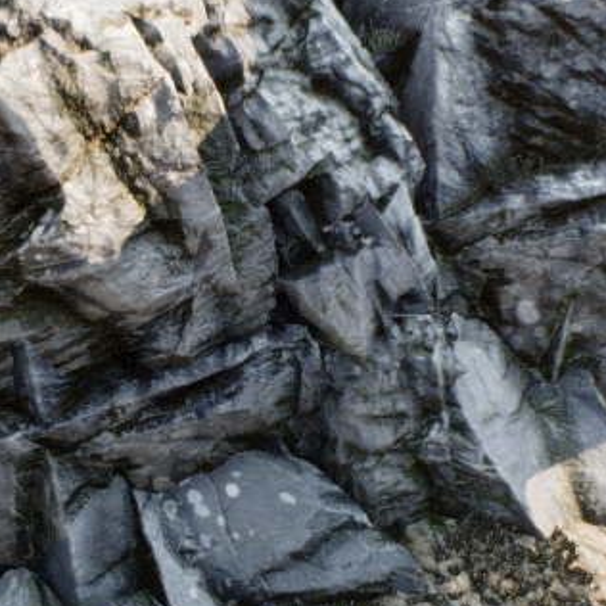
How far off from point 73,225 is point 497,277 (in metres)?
6.28

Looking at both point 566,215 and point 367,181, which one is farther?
point 566,215

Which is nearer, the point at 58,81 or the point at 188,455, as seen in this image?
the point at 58,81

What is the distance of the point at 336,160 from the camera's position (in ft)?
25.7

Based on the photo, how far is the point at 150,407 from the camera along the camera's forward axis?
24.8ft

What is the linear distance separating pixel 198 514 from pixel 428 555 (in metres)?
3.31

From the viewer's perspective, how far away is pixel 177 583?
25.6 feet

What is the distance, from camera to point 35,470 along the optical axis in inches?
282

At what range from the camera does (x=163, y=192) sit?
6.80 m

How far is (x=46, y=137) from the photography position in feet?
19.0

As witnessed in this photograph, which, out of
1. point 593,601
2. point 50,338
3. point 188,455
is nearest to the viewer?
point 50,338

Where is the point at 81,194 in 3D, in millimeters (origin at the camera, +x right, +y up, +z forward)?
(-2323, 1119, 6171)

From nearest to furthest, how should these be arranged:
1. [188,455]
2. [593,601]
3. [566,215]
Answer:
[188,455] < [593,601] < [566,215]

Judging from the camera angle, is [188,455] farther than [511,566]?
No

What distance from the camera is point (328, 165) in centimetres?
777

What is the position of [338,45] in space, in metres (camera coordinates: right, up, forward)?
(0.34, 3.22, 8.33)

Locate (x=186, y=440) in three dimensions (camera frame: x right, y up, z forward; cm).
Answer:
(-158, -186, 797)

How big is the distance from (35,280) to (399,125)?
5.43 metres

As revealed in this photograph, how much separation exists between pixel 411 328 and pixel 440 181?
2255 mm

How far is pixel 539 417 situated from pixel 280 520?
174 inches

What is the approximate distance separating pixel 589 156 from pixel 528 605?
6.58 metres

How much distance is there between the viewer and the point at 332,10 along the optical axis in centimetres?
930

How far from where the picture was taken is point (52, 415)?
7.09m
